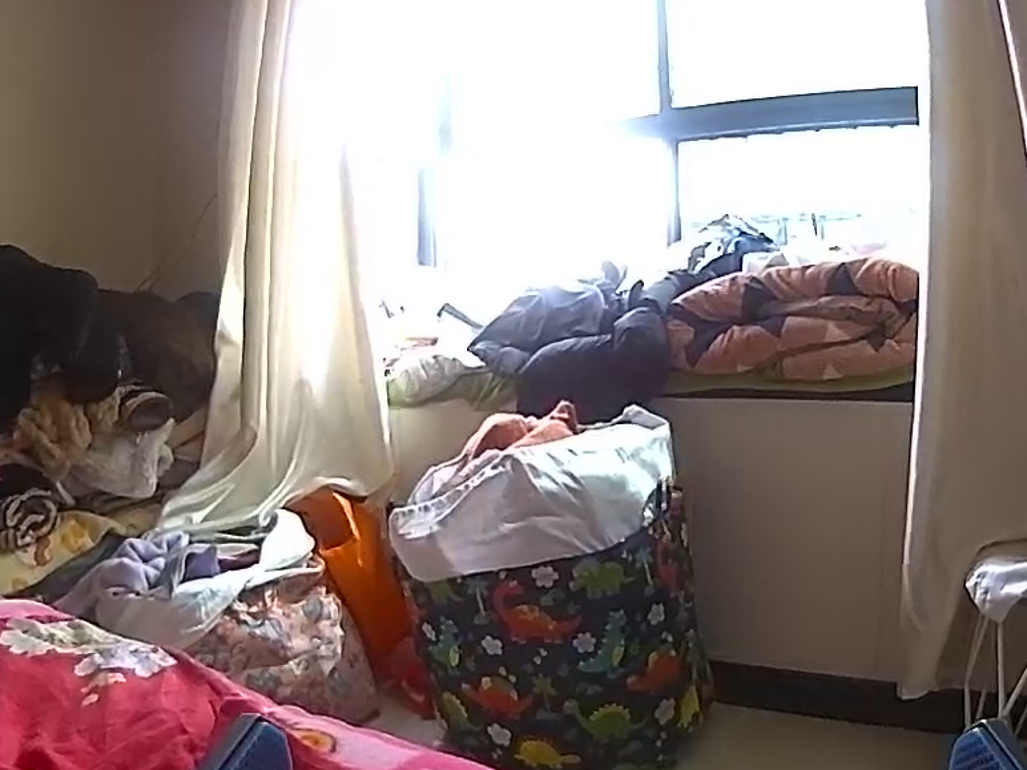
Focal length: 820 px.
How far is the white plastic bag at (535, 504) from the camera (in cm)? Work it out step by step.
Physical span: about 18.5 cm
Edges: (518, 448), (552, 558)
Span in the image = sqrt((552 - 518)^2 + (558 - 448)^2) = 115 px
Depth = focal length * physical span / span in the image = 820 * 18.5 / 115 = 131.9 cm
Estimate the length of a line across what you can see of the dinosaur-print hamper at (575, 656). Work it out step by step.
Physical span: about 49.8 cm
Edges: (434, 696), (695, 623)
Span in the image = sqrt((695 - 434)^2 + (696 - 623)^2) = 271 px
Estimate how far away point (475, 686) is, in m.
1.393
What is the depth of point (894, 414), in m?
1.426
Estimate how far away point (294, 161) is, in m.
1.775
